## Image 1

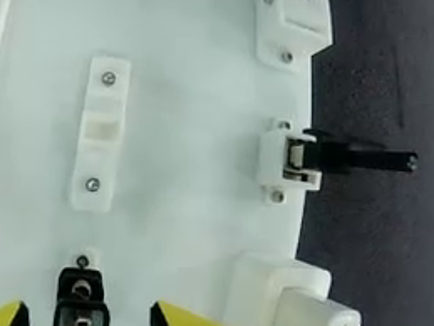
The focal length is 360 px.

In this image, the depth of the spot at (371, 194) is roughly 193 millimeters.
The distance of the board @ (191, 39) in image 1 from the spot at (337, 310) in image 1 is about 116 millimeters.
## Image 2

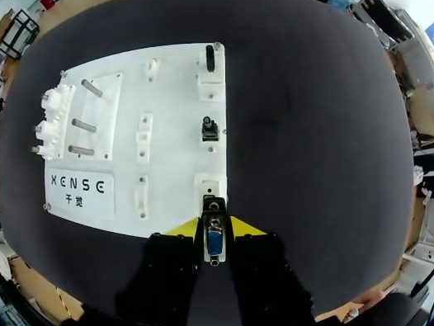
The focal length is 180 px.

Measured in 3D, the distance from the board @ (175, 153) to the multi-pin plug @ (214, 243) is 119 millimeters.
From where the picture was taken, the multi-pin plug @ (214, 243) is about 97 millimeters away.
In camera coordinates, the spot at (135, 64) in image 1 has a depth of 135 millimeters.
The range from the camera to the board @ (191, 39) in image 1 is 144 millimeters.
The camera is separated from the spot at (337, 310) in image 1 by 101 millimeters.
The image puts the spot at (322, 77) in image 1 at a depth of 182 millimeters.
